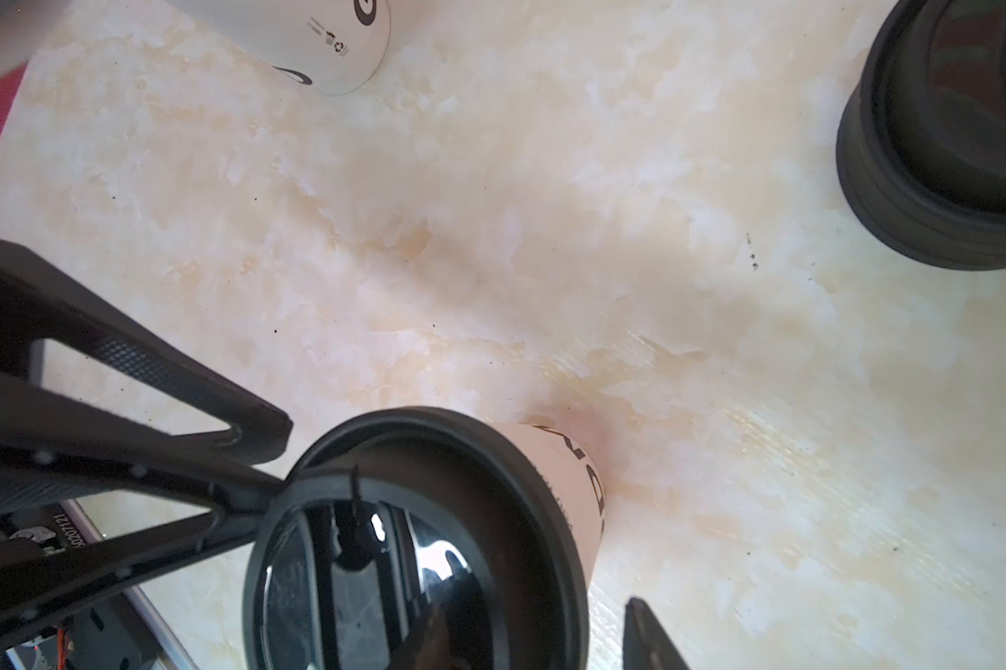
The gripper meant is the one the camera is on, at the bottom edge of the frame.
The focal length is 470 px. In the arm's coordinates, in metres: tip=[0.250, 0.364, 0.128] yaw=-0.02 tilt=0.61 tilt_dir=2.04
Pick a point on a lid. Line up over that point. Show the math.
Lid: at (510, 511)
Spot straight below the gripper: (532, 632)
Offset right in the image: about -0.004 m
Offset up in the image: about 0.022 m
Image right, in the arm's axes = (cos(yaw), sin(yaw)) = (cos(-0.02), sin(-0.02)) = (1.000, -0.020)
Image up, in the arm's axes = (-sin(yaw), cos(yaw)) = (0.020, 1.000)
Move = offset right * image right + offset up * image up = -0.004 * (1.000, -0.020) + 0.022 * (0.020, 1.000) = (-0.004, 0.022) m
Goal = tip + move = (0.250, 0.364) + (-0.004, 0.022) = (0.246, 0.386) m
Length of the move = sqrt((-0.004)^2 + 0.022^2) = 0.022 m
Lined up to begin with (within 0.02 m)? 0.022 >= 0.02, so no
